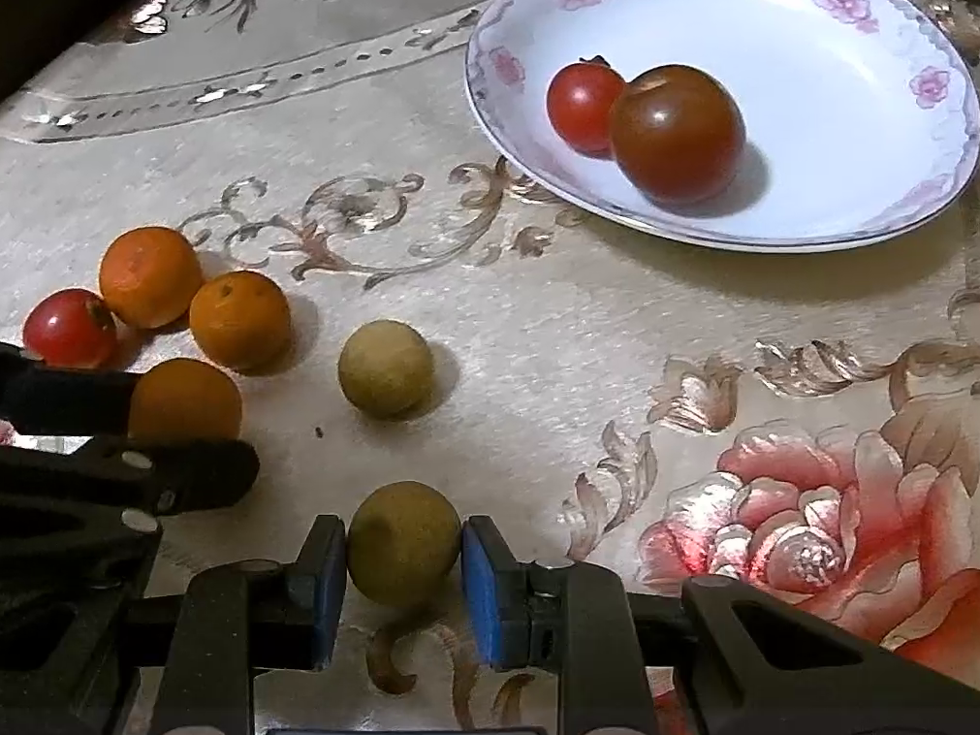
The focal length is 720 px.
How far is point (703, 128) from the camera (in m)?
0.180
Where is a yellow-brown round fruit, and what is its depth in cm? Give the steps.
Location: (404, 535)
Edge pixels: (367, 596), (435, 489)
Span in pixels = √((435 − 367)² + (596 − 489)²) = 127 px
Actual span ≈ 2.5 cm
Distance from the camera = focal length × actual span / span in pixels = 720 × 2.5 / 127 = 14.2 cm
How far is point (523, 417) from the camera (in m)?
0.191
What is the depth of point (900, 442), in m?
0.157
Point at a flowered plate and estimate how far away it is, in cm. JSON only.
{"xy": [856, 98], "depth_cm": 21.2}
